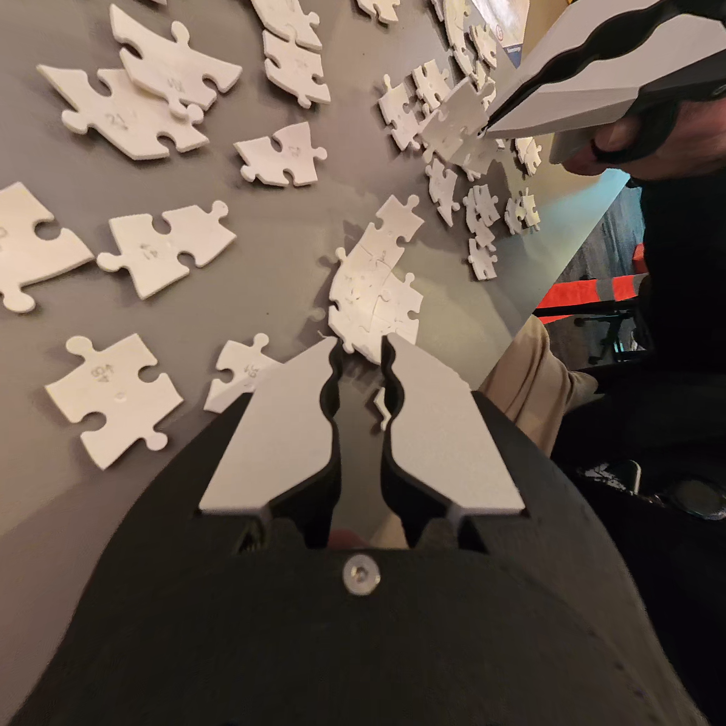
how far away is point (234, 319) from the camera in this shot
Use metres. 0.119 metres
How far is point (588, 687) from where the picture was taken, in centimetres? 3.8 centimetres
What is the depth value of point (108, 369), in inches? 3.7 inches
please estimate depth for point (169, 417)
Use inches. 4.1 inches
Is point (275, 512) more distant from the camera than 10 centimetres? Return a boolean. false
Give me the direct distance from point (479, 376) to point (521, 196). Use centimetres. 18.1 centimetres
